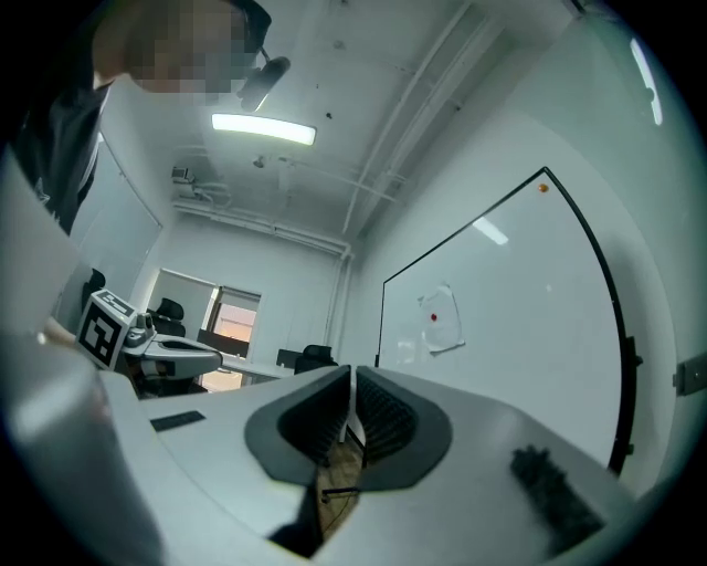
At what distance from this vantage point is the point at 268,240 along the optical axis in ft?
9.17

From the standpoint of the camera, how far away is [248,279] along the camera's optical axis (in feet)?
8.10

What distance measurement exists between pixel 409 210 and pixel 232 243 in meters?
2.95

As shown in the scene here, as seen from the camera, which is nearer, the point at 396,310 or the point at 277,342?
the point at 396,310

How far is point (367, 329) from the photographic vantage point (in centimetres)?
215.6

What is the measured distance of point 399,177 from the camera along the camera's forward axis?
2.03 meters

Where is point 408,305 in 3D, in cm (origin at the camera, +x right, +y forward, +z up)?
(32.1, 98.0, -14.1)

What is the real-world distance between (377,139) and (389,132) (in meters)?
0.19

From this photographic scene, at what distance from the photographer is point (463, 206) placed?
42.71 inches

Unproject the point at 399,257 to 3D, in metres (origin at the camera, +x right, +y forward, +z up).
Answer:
(0.514, 1.900, 0.297)

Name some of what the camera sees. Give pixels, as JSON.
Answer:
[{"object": "whiteboard", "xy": [519, 333]}]

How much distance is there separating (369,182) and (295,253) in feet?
5.78

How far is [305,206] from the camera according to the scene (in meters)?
3.06

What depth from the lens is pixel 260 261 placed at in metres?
2.63

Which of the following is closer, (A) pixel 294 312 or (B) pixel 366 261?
(A) pixel 294 312

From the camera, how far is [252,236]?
2.71 m

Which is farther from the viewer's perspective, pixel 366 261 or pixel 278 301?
pixel 366 261

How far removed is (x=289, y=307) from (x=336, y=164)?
2367mm
